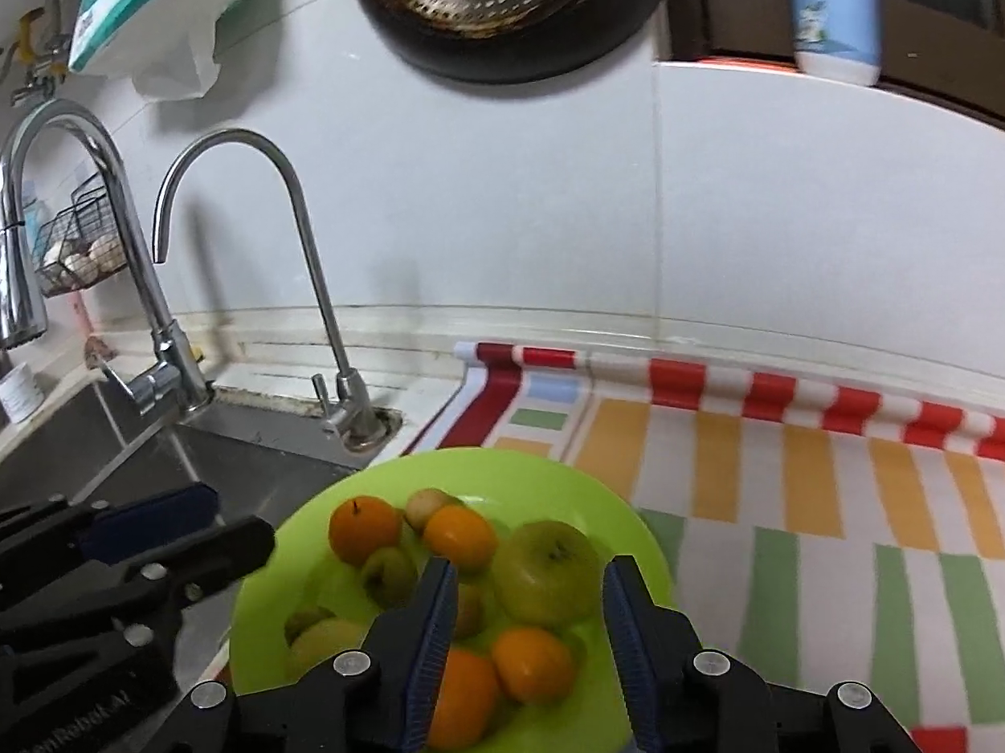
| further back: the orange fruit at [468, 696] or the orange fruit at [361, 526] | The orange fruit at [361, 526]. |
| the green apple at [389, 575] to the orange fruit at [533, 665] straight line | 8.8 centimetres. |
